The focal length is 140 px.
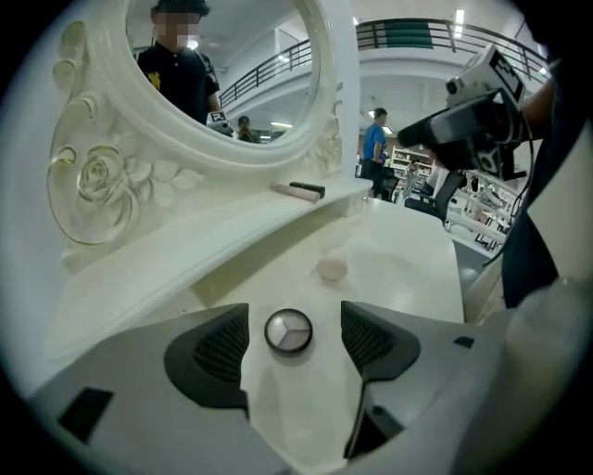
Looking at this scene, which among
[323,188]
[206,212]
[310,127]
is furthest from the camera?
[310,127]

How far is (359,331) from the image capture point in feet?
0.217

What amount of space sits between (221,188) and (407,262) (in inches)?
14.77

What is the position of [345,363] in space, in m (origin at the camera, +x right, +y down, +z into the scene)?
(0.051, 0.135, 0.113)

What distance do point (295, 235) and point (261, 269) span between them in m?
0.120

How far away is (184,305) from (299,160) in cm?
35.1

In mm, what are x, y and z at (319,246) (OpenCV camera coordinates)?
(45, 21, 283)

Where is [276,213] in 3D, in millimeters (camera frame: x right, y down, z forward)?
(-28, -31, 190)

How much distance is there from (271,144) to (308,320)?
11.64 inches

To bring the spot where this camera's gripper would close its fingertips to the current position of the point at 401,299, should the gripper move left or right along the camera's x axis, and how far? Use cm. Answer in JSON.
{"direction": "right", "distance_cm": 15.2}

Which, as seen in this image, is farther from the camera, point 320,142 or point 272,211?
point 320,142

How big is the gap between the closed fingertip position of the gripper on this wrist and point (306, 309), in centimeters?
7.3

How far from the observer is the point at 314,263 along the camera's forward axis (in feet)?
0.794

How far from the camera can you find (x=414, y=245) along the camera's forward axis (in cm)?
28.6

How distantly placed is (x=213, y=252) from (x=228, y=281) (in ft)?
0.338

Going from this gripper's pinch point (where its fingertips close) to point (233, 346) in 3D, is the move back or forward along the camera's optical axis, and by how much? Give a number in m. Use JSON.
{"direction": "back", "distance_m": 0.048}

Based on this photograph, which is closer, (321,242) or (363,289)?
(363,289)

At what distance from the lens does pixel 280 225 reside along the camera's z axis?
0.591 feet

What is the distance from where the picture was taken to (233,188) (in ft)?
0.748

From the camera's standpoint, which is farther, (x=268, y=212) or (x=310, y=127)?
(x=310, y=127)

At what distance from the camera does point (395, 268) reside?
227mm

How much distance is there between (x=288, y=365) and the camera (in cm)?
11.3

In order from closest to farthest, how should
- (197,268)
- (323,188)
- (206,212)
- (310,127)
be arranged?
(197,268) < (206,212) < (323,188) < (310,127)

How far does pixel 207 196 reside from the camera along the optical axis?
0.196m

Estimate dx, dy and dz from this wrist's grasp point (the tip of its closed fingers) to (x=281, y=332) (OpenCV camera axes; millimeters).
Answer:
(-25, 49, 20)

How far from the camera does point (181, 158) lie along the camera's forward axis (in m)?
0.141

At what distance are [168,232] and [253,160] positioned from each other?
0.570ft
